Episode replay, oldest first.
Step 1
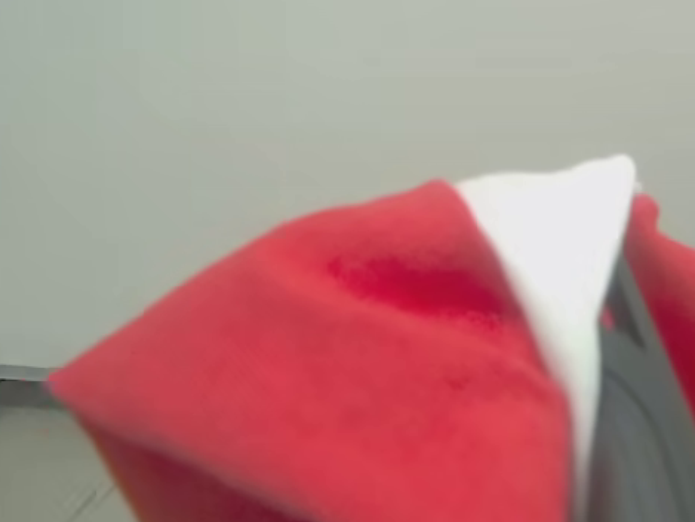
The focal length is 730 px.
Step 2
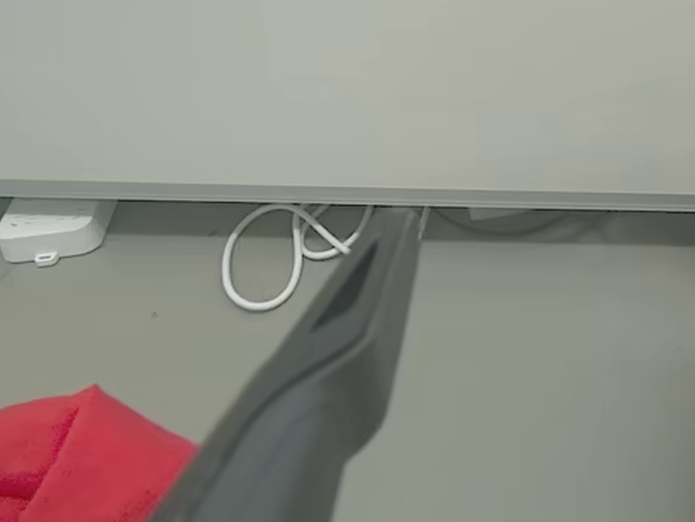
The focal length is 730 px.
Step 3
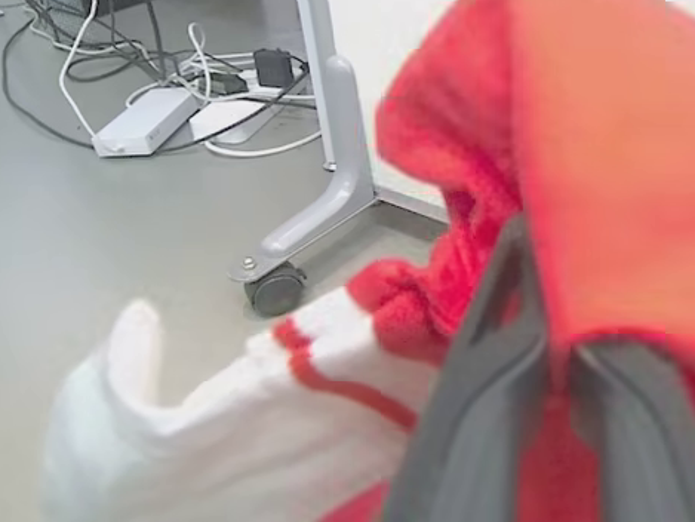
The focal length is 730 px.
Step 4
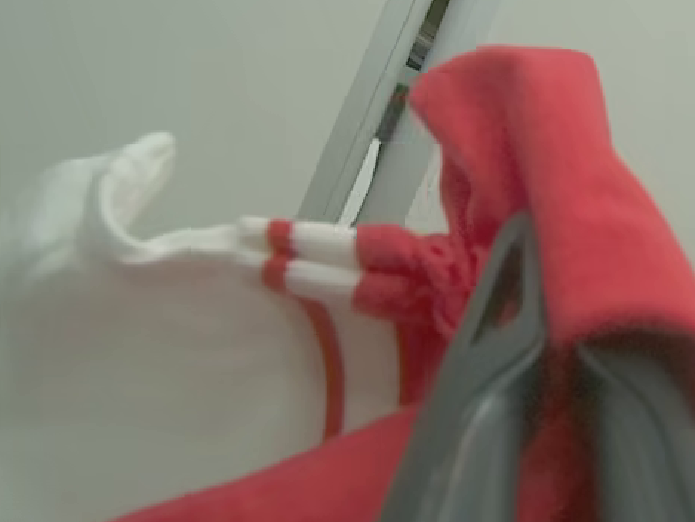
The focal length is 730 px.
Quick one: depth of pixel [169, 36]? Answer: approximately 21.7 inches
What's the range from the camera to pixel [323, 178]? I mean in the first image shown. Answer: approximately 27.9 inches
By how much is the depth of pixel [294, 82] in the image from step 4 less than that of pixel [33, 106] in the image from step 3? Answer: 36.9 inches
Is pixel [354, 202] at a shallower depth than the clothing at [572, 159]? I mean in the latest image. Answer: no
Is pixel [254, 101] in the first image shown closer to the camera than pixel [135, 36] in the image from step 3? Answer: yes
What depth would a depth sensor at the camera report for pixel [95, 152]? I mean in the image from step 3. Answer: approximately 51.6 inches
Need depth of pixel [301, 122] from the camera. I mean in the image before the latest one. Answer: approximately 51.1 inches
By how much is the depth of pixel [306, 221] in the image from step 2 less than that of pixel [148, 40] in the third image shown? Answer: 36.5 inches
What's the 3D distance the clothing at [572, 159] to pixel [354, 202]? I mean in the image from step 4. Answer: approximately 20.5 inches
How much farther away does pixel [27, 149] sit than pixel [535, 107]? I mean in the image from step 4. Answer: approximately 18.4 inches
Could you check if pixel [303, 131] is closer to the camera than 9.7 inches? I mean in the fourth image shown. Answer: no
